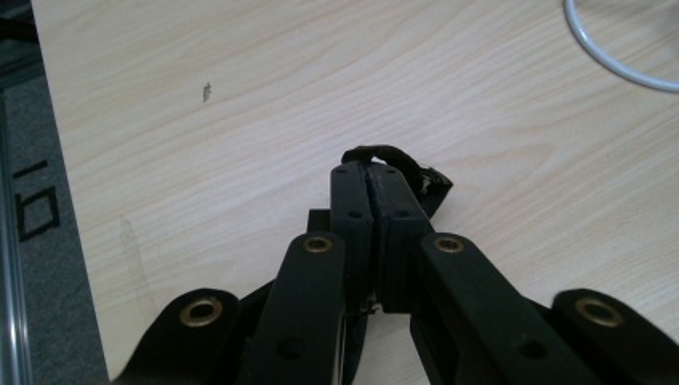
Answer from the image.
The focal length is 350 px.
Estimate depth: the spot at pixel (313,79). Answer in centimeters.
Roughly 24.7 cm.
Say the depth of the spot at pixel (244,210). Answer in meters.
Roughly 0.221 m.
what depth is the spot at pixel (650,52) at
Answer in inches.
Roughly 9.1 in.
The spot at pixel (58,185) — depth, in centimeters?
Roughly 95.0 cm.
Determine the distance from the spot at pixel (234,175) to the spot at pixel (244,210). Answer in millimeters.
Roughly 26 mm.
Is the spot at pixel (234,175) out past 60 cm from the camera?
No.
